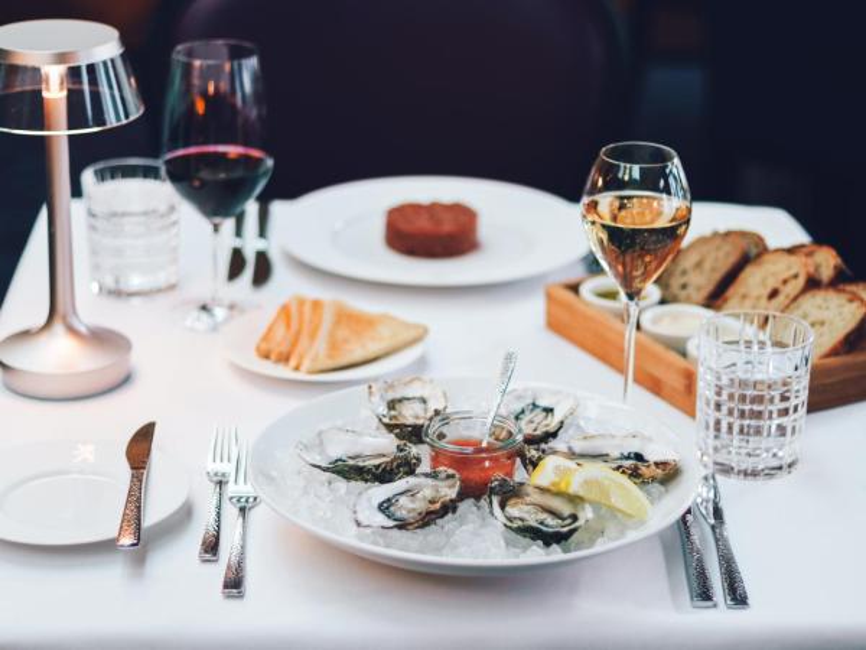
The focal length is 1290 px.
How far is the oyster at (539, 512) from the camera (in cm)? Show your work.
Endpoints: (488, 486), (589, 520)
Real size: about 8.4 cm
Apparent size = sqrt((589 - 488)^2 + (520 - 486)^2) = 107 px
Depth = focal length * real size / apparent size = 1290 * 8.4 / 107 = 101.3 cm
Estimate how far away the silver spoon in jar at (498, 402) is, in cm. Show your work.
Endpoints: (512, 349), (485, 446)
Real size: about 9.2 cm
Apparent size = sqrt((512 - 485)^2 + (446 - 349)^2) = 101 px
Depth = focal length * real size / apparent size = 1290 * 9.2 / 101 = 117.5 cm
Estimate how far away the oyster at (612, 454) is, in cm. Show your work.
Endpoints: (551, 442), (671, 479)
Real size: about 11.1 cm
Apparent size = sqrt((671 - 551)^2 + (479 - 442)^2) = 126 px
Depth = focal length * real size / apparent size = 1290 * 11.1 / 126 = 113.6 cm
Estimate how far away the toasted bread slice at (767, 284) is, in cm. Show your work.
Endpoints: (722, 311), (784, 249)
Real size: about 10.9 cm
Apparent size = sqrt((784 - 722)^2 + (311 - 249)^2) = 88 px
Depth = focal length * real size / apparent size = 1290 * 10.9 / 88 = 159.8 cm
